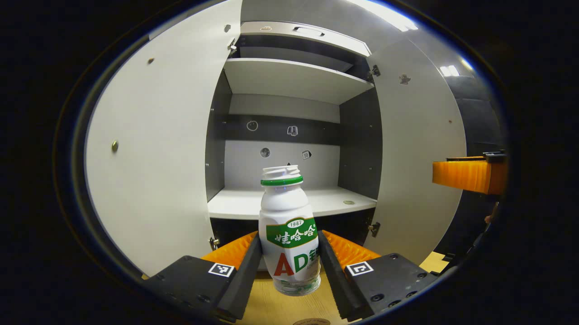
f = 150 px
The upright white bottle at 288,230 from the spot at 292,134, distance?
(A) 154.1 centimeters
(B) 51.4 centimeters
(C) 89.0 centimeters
B
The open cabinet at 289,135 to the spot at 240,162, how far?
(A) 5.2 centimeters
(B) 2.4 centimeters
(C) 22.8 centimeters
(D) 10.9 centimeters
C
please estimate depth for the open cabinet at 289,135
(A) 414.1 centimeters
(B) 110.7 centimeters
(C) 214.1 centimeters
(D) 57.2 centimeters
D
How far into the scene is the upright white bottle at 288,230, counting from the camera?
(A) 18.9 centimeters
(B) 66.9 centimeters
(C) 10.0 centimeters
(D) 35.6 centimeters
C
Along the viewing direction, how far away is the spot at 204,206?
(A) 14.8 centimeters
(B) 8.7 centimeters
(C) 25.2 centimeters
C
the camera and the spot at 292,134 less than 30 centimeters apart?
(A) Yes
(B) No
B
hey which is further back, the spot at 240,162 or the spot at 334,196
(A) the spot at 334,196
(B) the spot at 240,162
B
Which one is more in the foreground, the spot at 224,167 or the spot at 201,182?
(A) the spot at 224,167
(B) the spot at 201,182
B
